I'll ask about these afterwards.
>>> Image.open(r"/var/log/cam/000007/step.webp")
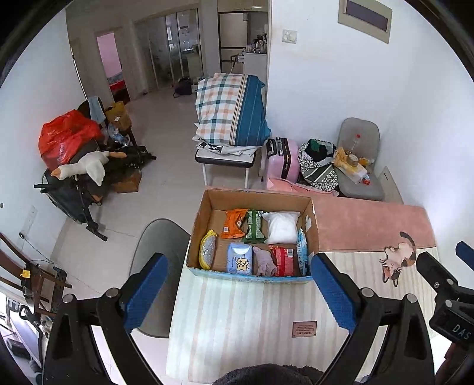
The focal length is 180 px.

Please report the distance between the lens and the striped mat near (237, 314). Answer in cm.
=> 41.3 centimetres.
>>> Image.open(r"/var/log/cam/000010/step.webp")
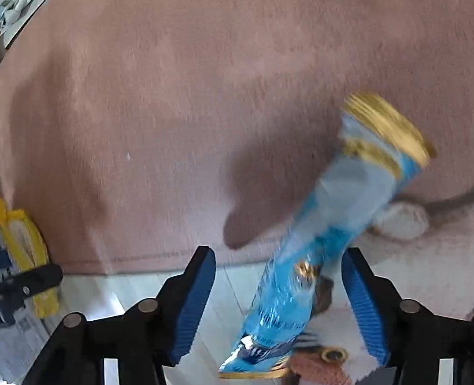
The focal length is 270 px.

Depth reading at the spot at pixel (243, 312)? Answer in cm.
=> 16.1 centimetres.
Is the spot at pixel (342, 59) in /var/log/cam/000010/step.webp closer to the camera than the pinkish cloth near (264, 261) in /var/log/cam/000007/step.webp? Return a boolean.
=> True
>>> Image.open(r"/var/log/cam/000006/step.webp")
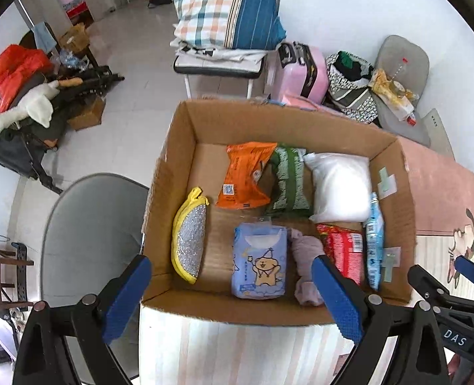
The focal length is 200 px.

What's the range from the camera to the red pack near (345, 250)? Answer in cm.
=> 23.8 centimetres.
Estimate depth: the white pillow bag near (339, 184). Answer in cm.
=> 24.9 centimetres.
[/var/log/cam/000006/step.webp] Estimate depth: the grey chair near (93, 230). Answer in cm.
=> 21.8 centimetres.
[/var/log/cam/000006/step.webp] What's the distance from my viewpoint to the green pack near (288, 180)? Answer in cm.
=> 25.9 centimetres.
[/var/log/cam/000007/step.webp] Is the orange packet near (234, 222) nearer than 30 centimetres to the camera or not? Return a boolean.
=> False
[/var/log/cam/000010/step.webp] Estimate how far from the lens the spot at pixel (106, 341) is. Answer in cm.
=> 6.6 centimetres.
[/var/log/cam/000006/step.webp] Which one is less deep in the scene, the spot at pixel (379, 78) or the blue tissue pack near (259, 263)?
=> The blue tissue pack near (259, 263).
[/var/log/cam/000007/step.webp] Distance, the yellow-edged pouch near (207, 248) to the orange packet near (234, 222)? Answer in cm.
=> 10.8 centimetres.
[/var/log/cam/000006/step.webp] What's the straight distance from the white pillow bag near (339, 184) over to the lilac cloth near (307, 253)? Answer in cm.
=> 10.2 centimetres.
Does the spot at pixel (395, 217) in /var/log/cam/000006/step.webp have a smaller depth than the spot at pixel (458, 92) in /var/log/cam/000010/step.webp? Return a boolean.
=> False
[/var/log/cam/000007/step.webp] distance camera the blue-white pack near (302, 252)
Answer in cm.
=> 47.1 centimetres.
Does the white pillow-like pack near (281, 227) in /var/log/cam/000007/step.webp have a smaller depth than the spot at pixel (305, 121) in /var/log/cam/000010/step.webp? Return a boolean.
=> False
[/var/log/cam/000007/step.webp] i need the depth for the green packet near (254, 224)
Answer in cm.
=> 52.0 centimetres.
